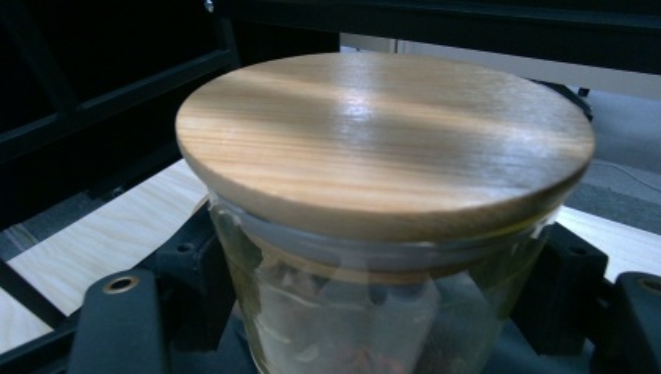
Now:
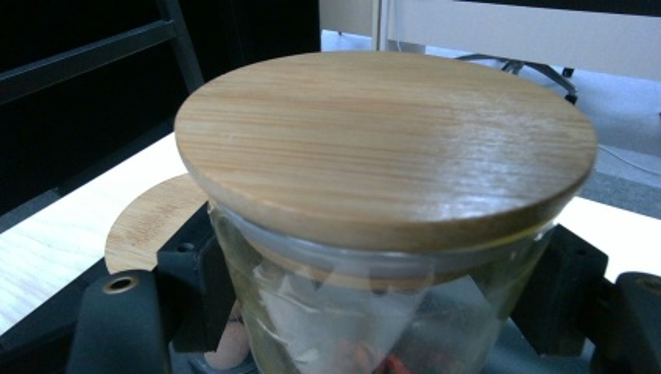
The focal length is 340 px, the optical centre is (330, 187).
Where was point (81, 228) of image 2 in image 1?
[136, 223]
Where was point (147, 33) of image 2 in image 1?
[208, 61]
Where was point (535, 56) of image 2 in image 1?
[551, 77]
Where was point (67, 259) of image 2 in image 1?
[126, 249]
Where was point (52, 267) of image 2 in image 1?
[114, 255]
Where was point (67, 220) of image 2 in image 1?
[124, 216]
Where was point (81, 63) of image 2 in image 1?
[160, 86]
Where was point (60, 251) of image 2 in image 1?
[119, 242]
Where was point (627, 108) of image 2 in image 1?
[644, 128]
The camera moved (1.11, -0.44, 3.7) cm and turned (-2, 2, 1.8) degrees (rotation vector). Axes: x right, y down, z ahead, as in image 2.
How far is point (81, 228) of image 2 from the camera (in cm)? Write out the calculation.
Match in image 1: (136, 223)
Lens distortion: small
Without the rotation = (136, 223) rotated by (2, -2, -1.8) degrees = (122, 218)
Shift in x = 122 − 81 = 41 px
Pixels from centre = 122 − 330 = -208 px
Depth = (focal length × move right − pixels from centre × move ahead) / shift = (340 × 1.11 − (-208) × 3.7) / 41 = (377.4 − (-769.6)) / 41 = 1147 / 41 = 28.0 cm
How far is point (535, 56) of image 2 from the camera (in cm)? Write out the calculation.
Match in image 1: (551, 77)
Lens distortion: small
Without the rotation = (551, 77) rotated by (2, -2, -1.8) degrees = (533, 60)
Shift in y = 60 − 56 = 4 px, too small to triangulate
Depth ≈ 124.1 cm
